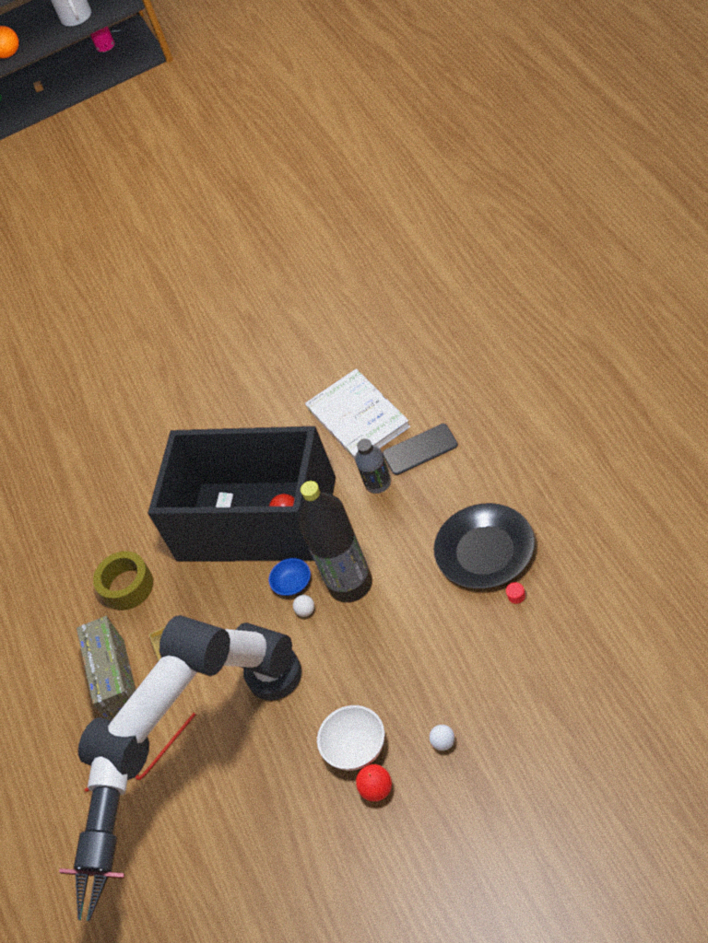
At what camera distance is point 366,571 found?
254.1 cm

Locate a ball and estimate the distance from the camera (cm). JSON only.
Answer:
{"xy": [442, 738], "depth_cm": 231.4}

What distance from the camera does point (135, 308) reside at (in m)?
3.186

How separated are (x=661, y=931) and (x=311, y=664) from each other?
0.774 m

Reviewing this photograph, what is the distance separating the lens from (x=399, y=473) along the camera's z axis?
2.716 metres

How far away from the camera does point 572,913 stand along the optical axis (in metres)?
2.131

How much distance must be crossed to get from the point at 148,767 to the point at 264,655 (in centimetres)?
30.5

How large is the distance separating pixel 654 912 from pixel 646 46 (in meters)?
2.124

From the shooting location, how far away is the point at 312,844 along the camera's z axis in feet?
7.532

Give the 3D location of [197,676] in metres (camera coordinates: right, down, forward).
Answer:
(-0.291, 0.382, 2.546)

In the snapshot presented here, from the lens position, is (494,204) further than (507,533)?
Yes

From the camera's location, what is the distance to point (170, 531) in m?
2.627

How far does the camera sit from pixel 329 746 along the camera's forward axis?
2381 millimetres

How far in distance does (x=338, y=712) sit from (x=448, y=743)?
0.204 m

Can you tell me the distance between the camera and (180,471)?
2.710 meters

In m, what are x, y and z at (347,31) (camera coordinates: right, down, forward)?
(-0.018, -1.175, 3.643)

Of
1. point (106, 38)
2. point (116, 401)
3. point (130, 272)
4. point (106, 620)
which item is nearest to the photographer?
point (106, 620)

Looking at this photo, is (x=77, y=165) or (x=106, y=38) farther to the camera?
(x=106, y=38)

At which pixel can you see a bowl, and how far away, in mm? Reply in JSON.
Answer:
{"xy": [289, 576], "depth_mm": 2628}
